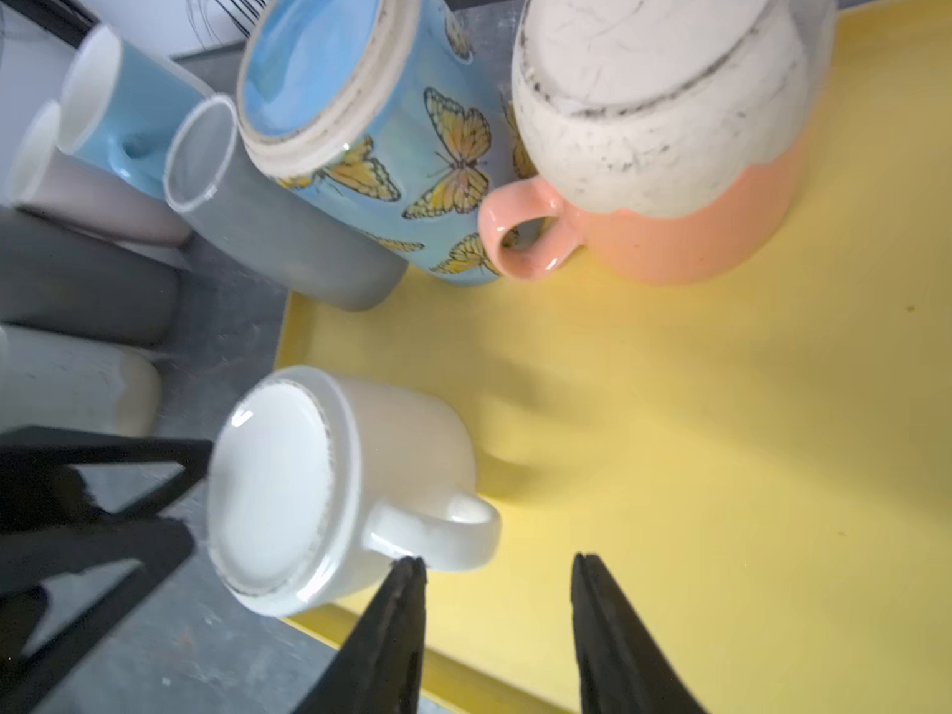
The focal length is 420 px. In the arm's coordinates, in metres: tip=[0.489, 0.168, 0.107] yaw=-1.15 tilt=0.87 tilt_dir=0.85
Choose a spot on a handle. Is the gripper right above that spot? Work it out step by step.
Handle: pixel (443, 525)
Where the gripper would land: (590, 529)
Gap right in the image ≈ -0.035 m
Gap up in the image ≈ 0.006 m
Image right, in the arm's axes = (cos(yaw), sin(yaw)) = (cos(-1.15), sin(-1.15)) = (0.408, -0.913)
Image up, in the arm's axes = (-sin(yaw), cos(yaw)) = (0.913, 0.408)
Move = gap right × image right + gap up × image up = -0.035 × (0.408, -0.913) + 0.006 × (0.913, 0.408) = (-0.009, 0.034) m
Target = tip + move = (0.489, 0.168) + (-0.009, 0.034) = (0.480, 0.202) m
Distance to move = √((-0.009)² + 0.034²) = 0.035 m
Lined up (within 0.02 m)? 0.035 ≥ 0.02, so no
